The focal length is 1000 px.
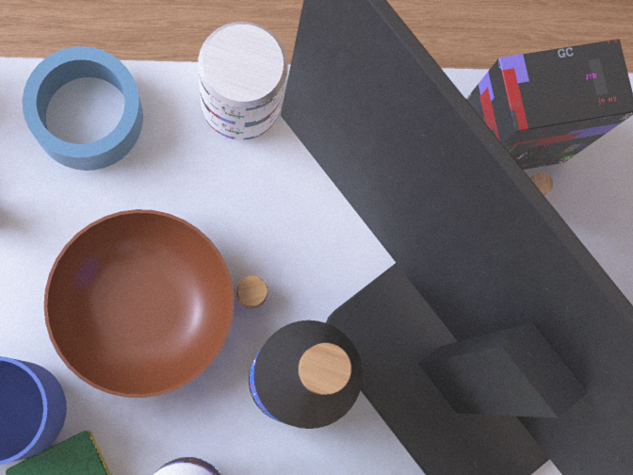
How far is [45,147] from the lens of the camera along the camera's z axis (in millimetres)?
853

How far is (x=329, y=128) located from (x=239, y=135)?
0.172m

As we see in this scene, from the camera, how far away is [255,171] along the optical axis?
91.2 cm

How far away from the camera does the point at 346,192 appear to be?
2.707 ft

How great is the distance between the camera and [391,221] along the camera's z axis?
763mm

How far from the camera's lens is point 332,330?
0.699 meters

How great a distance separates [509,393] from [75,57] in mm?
469

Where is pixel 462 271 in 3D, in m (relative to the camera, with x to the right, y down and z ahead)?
(0.101, 0.024, 0.688)

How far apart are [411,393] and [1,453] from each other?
14.11 inches

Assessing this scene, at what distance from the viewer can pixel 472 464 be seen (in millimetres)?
877

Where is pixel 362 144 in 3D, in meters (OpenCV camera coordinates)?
(0.032, -0.065, 0.696)

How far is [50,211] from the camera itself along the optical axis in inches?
34.97

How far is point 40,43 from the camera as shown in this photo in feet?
5.765

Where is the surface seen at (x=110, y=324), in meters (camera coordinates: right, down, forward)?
(-0.181, 0.077, 0.873)

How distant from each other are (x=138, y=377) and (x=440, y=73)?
45.2 centimetres

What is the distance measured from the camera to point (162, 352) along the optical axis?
0.872 m

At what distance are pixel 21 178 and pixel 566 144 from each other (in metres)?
0.481

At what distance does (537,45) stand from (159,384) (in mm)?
1231
